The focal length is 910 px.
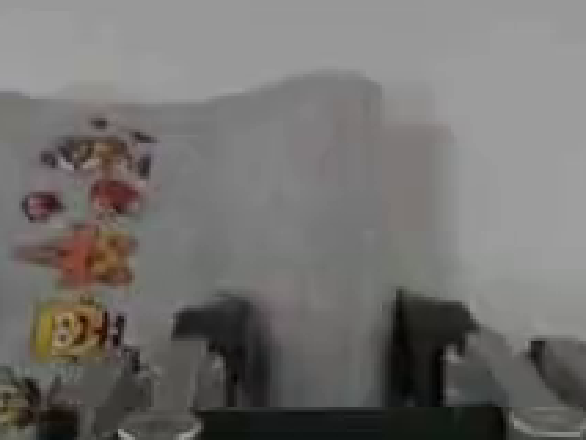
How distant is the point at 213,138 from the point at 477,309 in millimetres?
99

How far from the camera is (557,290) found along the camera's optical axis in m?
0.230

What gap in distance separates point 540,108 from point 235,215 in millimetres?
100

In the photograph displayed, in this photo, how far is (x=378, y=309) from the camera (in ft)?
0.760

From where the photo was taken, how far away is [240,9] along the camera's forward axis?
0.364 m

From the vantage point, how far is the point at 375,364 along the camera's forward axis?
0.731 ft

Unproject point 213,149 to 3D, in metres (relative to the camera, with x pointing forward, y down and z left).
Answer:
(0.280, -0.022, 0.024)

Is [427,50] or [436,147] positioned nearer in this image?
[436,147]

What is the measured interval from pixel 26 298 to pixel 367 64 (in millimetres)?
139

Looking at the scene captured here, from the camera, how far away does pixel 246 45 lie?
345 millimetres

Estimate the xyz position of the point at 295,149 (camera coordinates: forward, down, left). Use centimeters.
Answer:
(27.1, -2.1, -0.1)

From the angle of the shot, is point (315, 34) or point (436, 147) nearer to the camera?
point (436, 147)

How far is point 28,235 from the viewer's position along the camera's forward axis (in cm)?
27.1

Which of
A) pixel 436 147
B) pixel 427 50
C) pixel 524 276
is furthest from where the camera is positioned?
pixel 427 50

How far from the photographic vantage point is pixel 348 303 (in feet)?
0.767

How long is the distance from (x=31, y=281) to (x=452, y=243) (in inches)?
4.66

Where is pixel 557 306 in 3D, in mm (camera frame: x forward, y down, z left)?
(227, 21, -65)

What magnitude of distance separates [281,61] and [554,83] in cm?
10.0

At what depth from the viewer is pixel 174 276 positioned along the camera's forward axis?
25.3cm

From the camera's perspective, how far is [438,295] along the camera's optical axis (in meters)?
0.239

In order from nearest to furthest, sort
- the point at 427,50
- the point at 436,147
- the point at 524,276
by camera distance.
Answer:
the point at 524,276
the point at 436,147
the point at 427,50

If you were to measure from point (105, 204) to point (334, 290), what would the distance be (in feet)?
0.261
